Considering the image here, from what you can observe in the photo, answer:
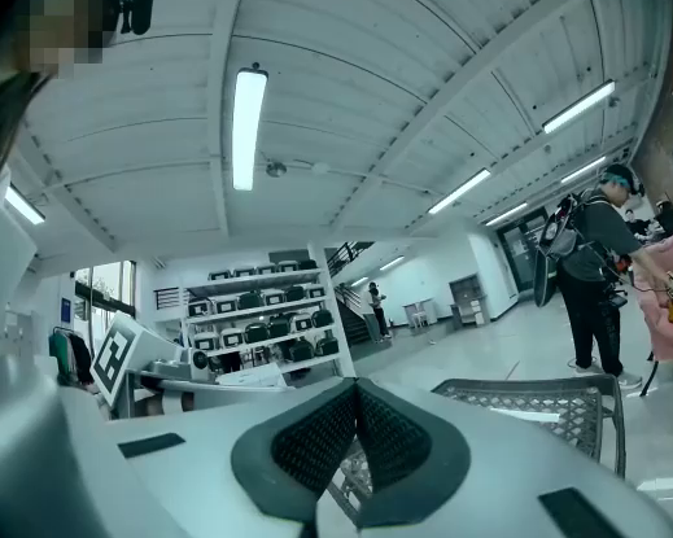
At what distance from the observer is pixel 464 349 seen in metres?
2.820

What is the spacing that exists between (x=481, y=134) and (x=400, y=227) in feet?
9.283

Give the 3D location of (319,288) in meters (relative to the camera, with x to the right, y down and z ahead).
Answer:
(-0.268, 0.306, 3.065)

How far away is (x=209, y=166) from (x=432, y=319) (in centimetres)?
546.3

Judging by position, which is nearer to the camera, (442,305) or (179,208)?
(179,208)

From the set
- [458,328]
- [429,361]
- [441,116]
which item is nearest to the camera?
[441,116]

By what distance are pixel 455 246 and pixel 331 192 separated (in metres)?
3.635

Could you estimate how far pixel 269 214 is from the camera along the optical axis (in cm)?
312.5

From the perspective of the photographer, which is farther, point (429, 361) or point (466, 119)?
point (429, 361)

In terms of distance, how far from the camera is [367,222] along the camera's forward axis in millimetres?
4120

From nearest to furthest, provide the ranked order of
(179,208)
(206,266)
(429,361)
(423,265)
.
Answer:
(179,208) → (429,361) → (423,265) → (206,266)

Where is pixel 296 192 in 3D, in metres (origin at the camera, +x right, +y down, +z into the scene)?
(-0.603, -1.134, 2.808)

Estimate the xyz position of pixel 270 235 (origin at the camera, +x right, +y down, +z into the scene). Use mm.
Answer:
(-1172, -600, 3395)

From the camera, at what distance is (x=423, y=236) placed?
16.226 ft

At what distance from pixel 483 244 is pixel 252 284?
225.13 inches

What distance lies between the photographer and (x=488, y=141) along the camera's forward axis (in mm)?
2179

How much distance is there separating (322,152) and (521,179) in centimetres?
449.4

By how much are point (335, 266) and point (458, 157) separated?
13.711 feet

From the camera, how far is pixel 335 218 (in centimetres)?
372.7

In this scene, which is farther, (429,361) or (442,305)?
(442,305)

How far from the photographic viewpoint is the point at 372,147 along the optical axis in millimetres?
2237

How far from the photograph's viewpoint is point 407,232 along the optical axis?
473.4 centimetres

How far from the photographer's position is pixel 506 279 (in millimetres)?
4614
